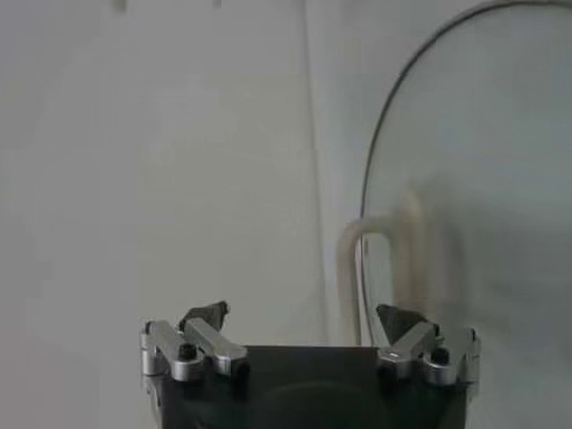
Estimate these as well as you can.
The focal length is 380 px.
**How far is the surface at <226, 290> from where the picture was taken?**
51.5 centimetres

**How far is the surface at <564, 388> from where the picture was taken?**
16.1 centimetres

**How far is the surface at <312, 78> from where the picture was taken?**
49.4 centimetres

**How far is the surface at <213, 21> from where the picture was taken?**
51.2 centimetres

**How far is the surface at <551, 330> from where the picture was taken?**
16.5 centimetres

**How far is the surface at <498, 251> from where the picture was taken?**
19.3 centimetres

